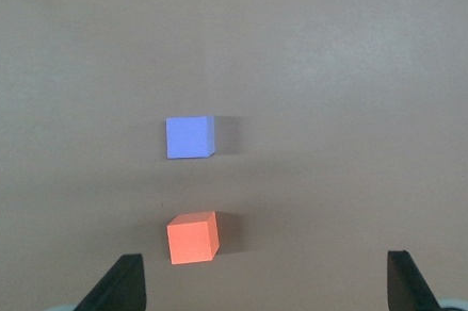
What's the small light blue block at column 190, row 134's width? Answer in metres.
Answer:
I'd say 0.069 metres.
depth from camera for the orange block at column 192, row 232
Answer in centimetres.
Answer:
Somewhere near 61.8 centimetres.
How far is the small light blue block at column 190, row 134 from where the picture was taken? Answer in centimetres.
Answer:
61.1 centimetres, roughly.
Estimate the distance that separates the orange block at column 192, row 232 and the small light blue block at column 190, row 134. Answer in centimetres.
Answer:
14.8 centimetres
